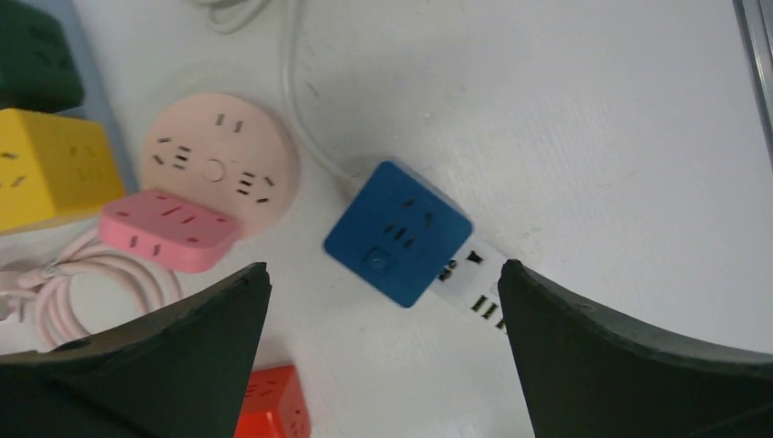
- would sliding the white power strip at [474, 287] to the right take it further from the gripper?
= Yes.
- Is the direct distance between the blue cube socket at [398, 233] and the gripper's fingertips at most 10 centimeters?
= Yes.
